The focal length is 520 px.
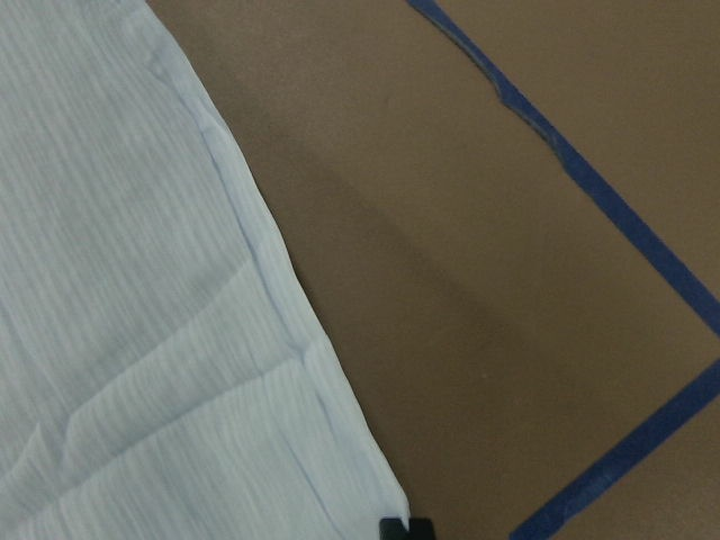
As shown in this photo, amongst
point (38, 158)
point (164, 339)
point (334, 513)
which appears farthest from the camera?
point (38, 158)

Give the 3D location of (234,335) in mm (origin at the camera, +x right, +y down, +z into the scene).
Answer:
(-54, 28, 220)

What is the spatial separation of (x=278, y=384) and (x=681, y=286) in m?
0.169

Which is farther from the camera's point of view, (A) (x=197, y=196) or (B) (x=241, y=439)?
(A) (x=197, y=196)

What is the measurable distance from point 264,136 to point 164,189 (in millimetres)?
51

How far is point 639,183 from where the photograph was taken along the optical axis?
220 mm

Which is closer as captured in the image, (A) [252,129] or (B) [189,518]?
(B) [189,518]

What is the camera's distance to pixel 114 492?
21.3cm

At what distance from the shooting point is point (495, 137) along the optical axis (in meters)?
0.229

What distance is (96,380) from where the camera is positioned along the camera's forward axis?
0.731ft

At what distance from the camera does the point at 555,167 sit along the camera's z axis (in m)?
0.225

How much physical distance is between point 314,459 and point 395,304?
0.230 ft

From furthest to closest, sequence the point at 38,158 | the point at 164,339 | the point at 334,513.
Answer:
the point at 38,158 > the point at 164,339 > the point at 334,513

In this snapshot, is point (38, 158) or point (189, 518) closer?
point (189, 518)

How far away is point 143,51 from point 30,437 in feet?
0.596

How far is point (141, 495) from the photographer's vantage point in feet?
0.694

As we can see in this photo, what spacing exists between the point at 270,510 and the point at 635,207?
194 millimetres

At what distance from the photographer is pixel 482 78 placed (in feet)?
0.771

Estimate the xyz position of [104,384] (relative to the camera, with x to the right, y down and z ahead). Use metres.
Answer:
(-0.110, 0.050, 0.222)

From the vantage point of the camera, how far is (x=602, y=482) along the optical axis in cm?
20.1

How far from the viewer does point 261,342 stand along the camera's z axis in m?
0.218

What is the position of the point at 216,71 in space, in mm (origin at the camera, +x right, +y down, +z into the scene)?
(-69, -93, 246)

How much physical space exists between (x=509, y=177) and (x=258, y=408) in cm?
14.4
